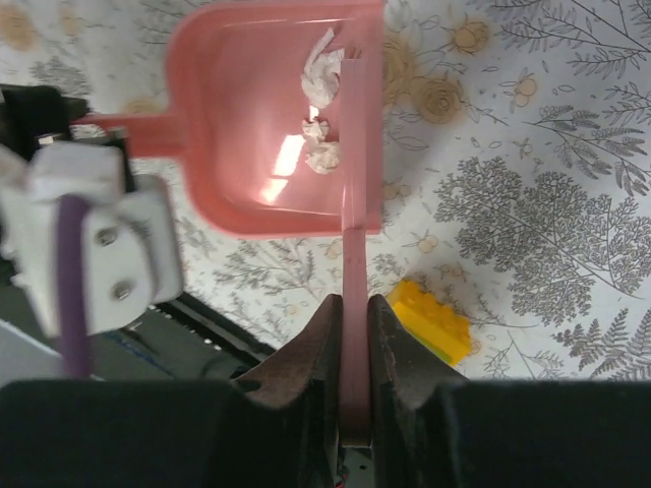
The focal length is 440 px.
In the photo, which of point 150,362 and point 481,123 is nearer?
point 481,123

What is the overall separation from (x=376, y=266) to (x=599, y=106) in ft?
0.58

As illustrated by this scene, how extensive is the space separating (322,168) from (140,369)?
0.28m

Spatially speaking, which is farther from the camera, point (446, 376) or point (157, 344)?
point (157, 344)

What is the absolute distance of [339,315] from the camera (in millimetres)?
119

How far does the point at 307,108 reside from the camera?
281 millimetres

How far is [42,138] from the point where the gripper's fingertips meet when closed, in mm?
133

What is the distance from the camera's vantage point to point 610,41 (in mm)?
231

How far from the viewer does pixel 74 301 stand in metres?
0.11

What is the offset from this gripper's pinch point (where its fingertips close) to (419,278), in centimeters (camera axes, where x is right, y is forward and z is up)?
(5.9, 17.2, -0.5)

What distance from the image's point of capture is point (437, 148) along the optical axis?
279mm

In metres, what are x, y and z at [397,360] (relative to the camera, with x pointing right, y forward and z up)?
(0.014, 0.087, -0.023)

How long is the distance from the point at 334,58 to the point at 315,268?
0.494 ft

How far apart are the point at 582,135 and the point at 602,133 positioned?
0.01 m

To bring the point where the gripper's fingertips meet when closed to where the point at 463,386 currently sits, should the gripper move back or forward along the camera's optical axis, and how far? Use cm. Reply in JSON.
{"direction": "back", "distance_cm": 11.7}

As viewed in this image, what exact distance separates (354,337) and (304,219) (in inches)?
8.02

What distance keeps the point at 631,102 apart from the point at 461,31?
0.11 m

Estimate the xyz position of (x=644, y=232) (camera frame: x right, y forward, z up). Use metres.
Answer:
(0.207, 0.268, 0.008)

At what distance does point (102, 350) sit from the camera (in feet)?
1.41

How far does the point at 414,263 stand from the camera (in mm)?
317

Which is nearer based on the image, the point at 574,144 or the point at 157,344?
the point at 574,144

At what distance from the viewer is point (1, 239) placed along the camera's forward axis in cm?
17.5

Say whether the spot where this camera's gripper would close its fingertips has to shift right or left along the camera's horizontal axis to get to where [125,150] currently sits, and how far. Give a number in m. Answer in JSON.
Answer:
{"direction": "left", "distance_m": 0.072}

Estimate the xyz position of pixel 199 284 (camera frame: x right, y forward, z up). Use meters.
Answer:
(-0.103, 0.372, -0.033)

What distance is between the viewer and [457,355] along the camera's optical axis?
0.996ft

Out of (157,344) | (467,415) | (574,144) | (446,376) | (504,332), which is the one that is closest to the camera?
(467,415)

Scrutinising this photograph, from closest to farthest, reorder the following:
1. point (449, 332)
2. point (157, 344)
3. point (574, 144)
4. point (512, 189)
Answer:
point (574, 144)
point (512, 189)
point (449, 332)
point (157, 344)
